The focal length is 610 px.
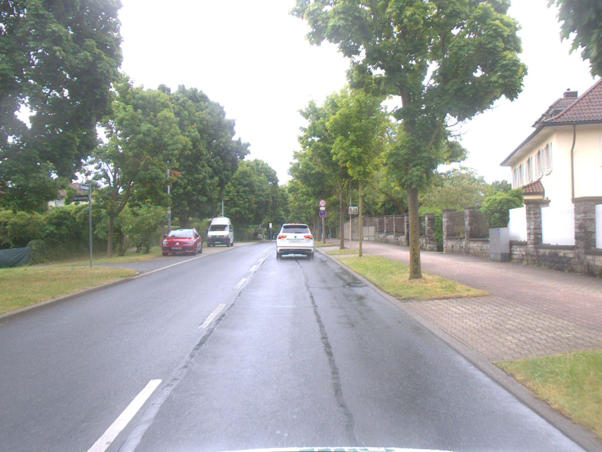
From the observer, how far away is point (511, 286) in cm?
1271

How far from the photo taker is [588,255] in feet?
50.1

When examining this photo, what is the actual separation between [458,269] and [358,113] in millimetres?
10932

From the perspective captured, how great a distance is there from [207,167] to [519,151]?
22.6 metres

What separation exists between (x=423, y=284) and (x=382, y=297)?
1.20 meters

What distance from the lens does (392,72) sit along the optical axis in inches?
532

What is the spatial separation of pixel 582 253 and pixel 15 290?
13.8 m

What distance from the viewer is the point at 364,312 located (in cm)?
1034

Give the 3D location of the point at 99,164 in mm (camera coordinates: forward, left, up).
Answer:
(30091, 9892, 2865)

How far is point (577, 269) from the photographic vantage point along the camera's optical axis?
15.9 m

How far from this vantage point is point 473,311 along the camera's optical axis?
10021 millimetres

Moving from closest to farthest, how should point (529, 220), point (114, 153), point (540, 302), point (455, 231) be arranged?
1. point (540, 302)
2. point (529, 220)
3. point (455, 231)
4. point (114, 153)

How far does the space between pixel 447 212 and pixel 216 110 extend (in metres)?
30.5

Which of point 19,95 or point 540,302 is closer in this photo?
point 540,302

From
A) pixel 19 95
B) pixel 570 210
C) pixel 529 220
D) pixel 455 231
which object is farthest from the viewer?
pixel 455 231

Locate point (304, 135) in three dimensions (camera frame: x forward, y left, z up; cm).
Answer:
(3631, -22, 517)

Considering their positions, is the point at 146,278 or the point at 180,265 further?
the point at 180,265

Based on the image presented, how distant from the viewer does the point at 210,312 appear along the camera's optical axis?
10.4m

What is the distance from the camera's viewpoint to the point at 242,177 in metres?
79.6

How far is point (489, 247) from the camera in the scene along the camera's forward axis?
2303 centimetres

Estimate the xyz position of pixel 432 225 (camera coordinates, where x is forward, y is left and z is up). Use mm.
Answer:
(33078, -7188, 12)

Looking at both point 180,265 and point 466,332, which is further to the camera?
point 180,265

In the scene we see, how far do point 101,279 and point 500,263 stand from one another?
1145 centimetres
